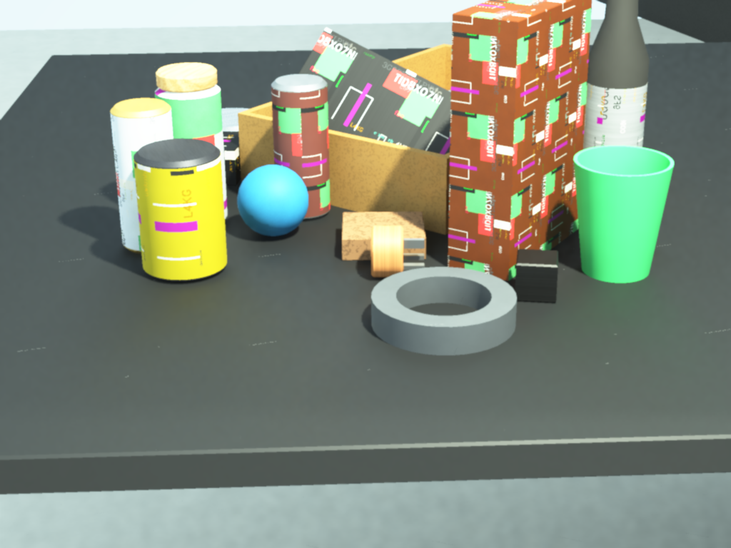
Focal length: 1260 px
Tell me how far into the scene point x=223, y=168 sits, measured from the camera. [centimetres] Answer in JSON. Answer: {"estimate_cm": 119.1}
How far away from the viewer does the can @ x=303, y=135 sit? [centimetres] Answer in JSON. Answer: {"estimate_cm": 118.1}
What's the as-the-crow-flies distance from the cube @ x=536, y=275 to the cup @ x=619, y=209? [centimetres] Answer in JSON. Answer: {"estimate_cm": 9.0}
